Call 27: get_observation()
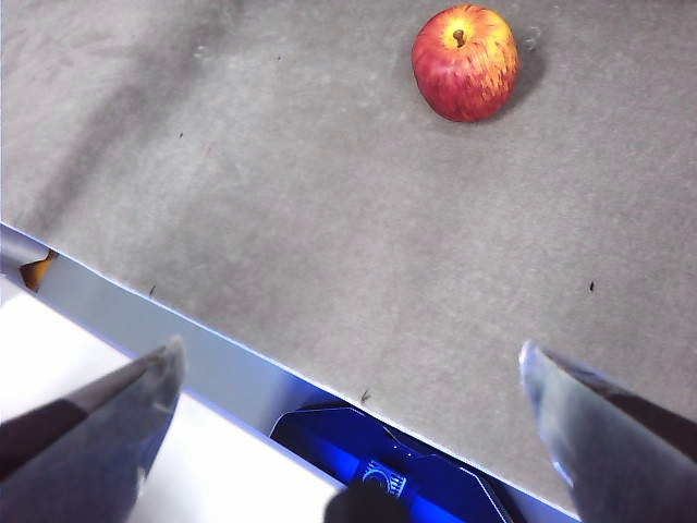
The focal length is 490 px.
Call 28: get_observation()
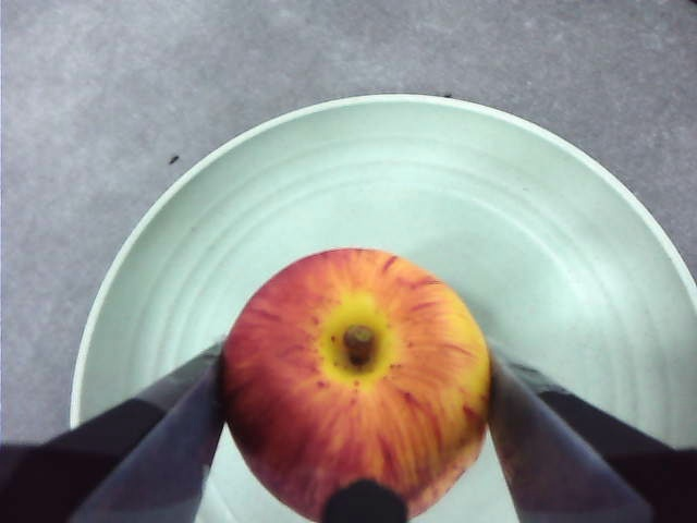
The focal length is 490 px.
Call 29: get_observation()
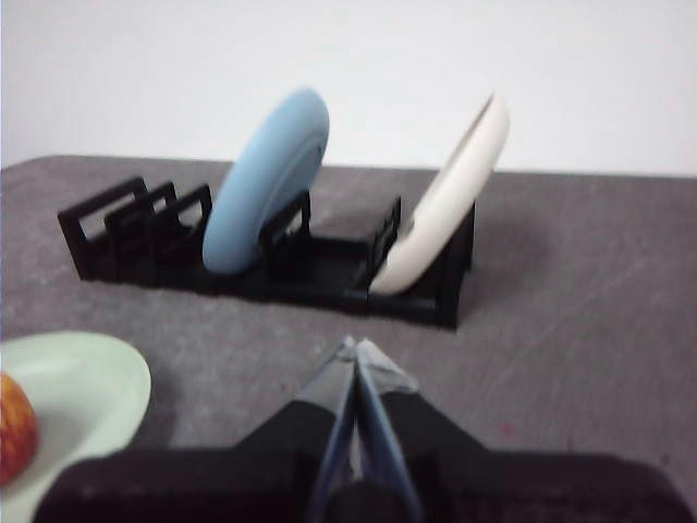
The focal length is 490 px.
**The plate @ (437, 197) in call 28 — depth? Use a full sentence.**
The image puts the plate @ (437, 197) in call 28 at a depth of 7 inches.

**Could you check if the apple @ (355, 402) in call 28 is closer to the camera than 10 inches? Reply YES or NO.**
YES

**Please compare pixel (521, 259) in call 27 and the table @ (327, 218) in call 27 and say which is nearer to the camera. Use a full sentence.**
From the camera's viewpoint, the closer of pixel (521, 259) in call 27 and the table @ (327, 218) in call 27 is pixel (521, 259) in call 27.

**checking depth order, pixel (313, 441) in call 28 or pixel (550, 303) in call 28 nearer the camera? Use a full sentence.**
Measured from the camera, the closer of pixel (313, 441) in call 28 and pixel (550, 303) in call 28 is pixel (313, 441) in call 28.

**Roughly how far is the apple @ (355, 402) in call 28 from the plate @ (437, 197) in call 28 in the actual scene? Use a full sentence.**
The vector from the apple @ (355, 402) in call 28 to the plate @ (437, 197) in call 28 has a length of 4 inches.

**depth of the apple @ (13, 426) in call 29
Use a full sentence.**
The z-distance from the camera to the apple @ (13, 426) in call 29 is 11 inches.

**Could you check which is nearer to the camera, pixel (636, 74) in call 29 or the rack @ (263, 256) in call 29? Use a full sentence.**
Between pixel (636, 74) in call 29 and the rack @ (263, 256) in call 29, the one closer to the camera is the rack @ (263, 256) in call 29.

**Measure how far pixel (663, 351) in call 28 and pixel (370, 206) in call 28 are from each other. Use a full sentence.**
distance from pixel (663, 351) in call 28 to pixel (370, 206) in call 28 is roughly 4 inches

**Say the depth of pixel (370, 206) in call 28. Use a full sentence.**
The distance from the camera to pixel (370, 206) in call 28 is 8 inches.

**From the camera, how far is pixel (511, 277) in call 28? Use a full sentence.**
The image puts pixel (511, 277) in call 28 at a depth of 7 inches.

